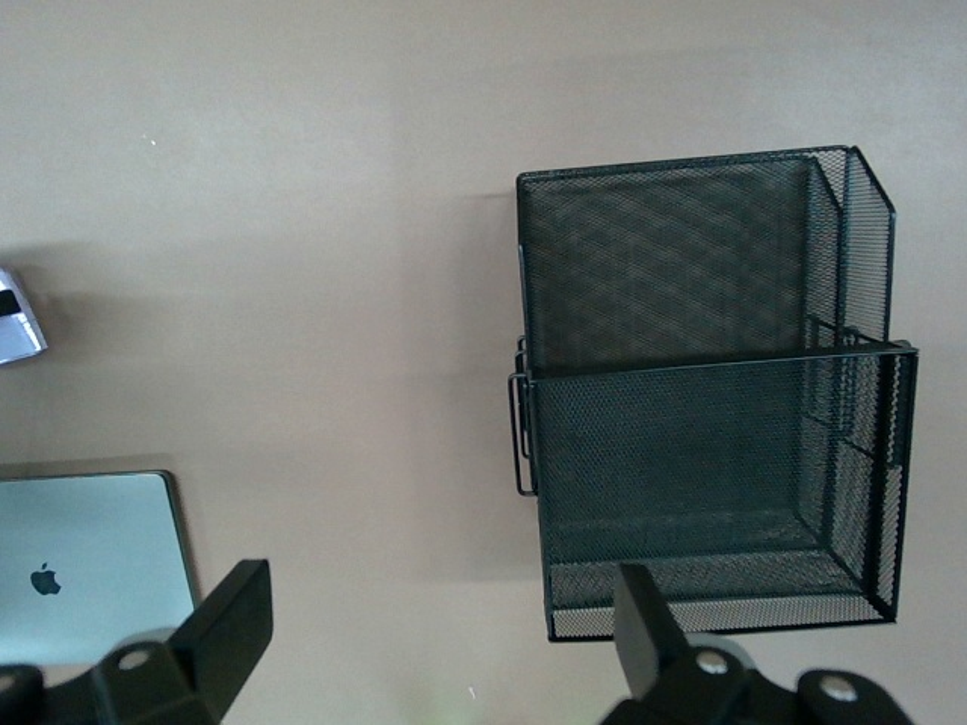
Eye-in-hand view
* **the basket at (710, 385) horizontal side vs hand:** right
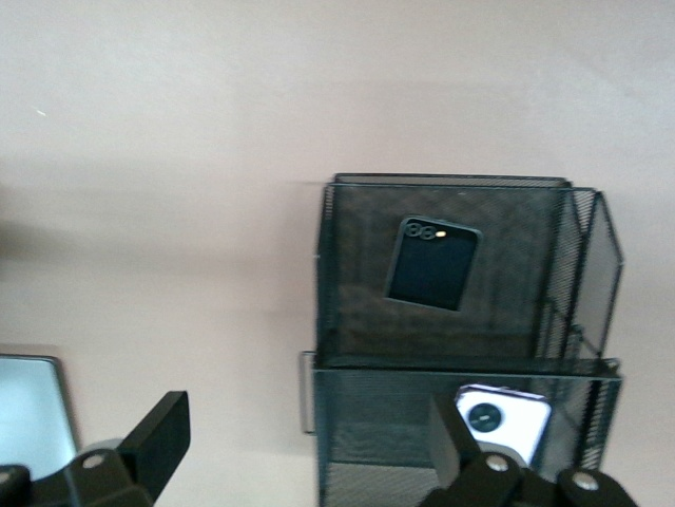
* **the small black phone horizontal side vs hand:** right
